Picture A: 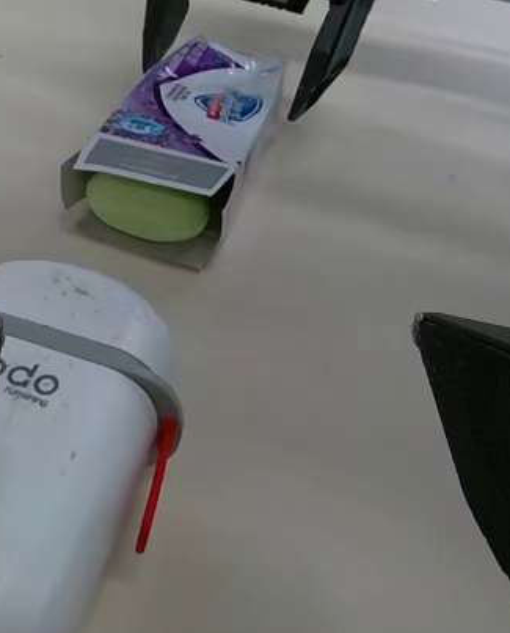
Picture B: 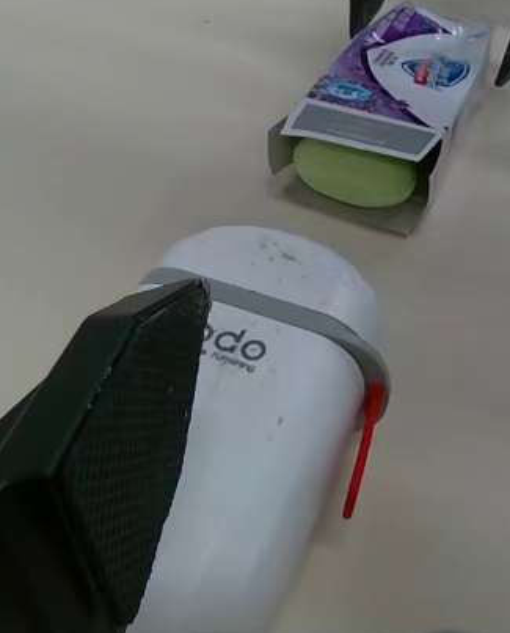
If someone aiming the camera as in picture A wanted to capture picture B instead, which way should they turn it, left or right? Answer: left
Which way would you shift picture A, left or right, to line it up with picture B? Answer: right
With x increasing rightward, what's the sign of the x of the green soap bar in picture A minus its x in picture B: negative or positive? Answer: negative
